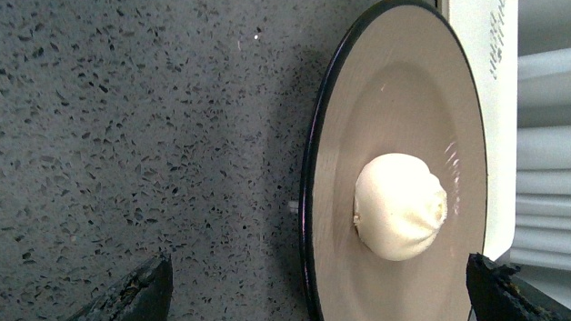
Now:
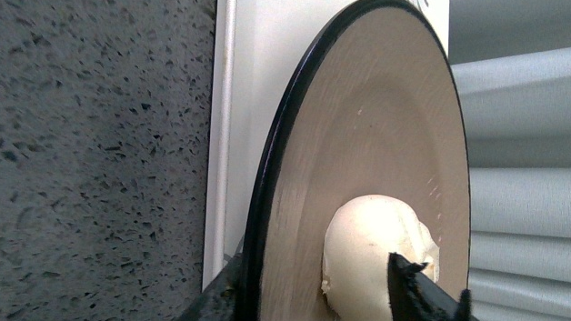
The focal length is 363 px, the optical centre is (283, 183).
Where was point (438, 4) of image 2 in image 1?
[508, 19]
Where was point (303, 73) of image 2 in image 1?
moved
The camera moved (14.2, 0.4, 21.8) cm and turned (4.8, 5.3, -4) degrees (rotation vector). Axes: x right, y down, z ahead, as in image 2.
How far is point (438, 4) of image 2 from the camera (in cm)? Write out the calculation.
Same point in image 1: (508, 19)
Lens distortion: small
Without the rotation = (508, 19) rotated by (-4.8, -5.3, 4) degrees = (467, 75)
Disparity in y = 75 - 4 = 71 px
Pixels from centre = 75 - 183 = -108 px
Depth = (focal length * move down - pixels from centre * move ahead) / disparity = (363 * 0.4 - (-108) * 21.8) / 71 = (145.2 - (-2354.4)) / 71 = 2499.6 / 71 = 35.2 cm
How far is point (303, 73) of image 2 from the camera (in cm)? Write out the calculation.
Same point in image 1: it moved, so can't triangulate
Depth ~ 9.4 cm
